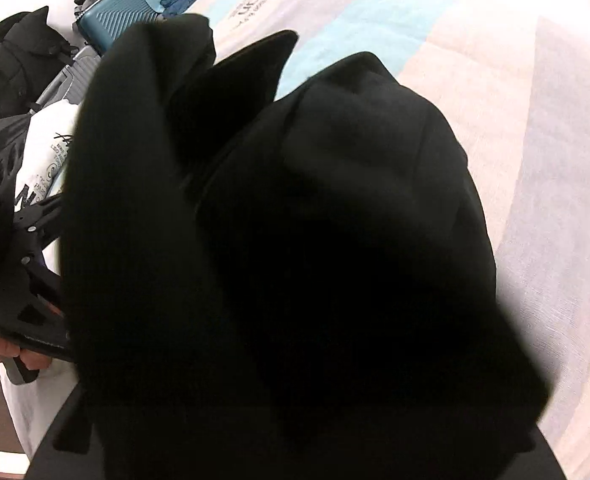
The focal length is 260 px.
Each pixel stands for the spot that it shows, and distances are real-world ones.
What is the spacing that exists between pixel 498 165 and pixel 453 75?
12.6cm

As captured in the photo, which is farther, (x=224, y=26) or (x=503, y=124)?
(x=224, y=26)

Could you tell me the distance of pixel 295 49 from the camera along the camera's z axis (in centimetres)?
28.4

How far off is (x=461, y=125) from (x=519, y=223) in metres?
0.107

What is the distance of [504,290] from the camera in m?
0.128

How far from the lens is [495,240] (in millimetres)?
147

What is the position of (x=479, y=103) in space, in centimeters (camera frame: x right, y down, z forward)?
(19.2, -14.0, 19.2)

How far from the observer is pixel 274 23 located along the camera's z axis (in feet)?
1.068

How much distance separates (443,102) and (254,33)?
322 millimetres

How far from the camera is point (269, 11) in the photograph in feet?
1.131

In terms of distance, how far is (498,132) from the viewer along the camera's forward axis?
0.179 m

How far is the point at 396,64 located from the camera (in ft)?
0.763

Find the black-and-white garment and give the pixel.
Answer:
[312, 252]

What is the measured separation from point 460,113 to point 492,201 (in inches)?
3.96

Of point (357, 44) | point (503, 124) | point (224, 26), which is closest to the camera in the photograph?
point (503, 124)

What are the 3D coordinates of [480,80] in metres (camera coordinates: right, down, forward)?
(0.210, -0.178, 0.197)

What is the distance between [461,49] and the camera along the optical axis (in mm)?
213
